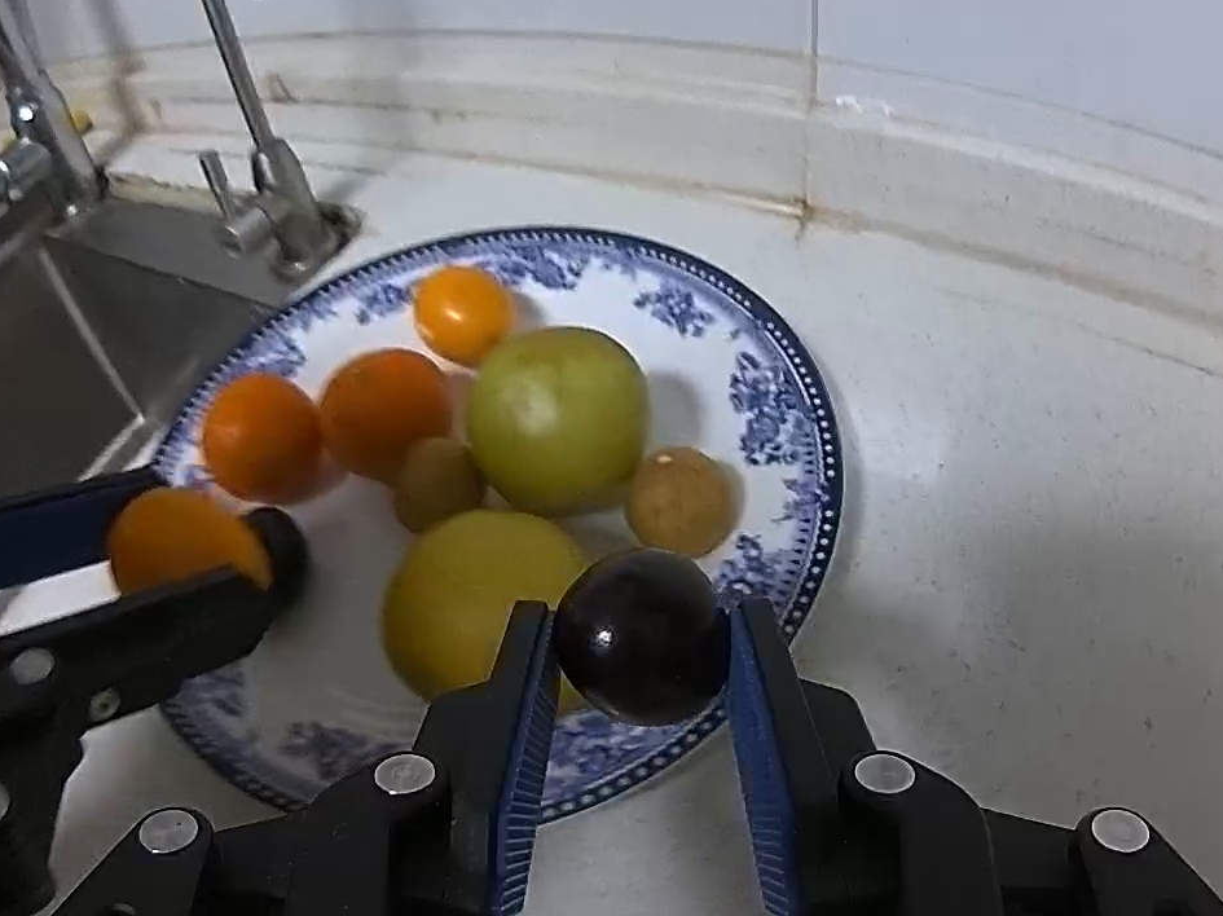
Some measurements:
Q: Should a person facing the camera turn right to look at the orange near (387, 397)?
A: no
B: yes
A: B: yes
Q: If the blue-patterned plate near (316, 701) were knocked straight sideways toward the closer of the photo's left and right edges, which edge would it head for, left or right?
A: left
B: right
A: A: left
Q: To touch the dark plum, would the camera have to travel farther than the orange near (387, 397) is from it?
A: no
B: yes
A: A: no
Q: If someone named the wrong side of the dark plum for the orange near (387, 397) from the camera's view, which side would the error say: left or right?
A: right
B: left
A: A: right
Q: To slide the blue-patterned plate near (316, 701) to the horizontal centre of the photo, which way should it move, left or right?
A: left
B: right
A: B: right
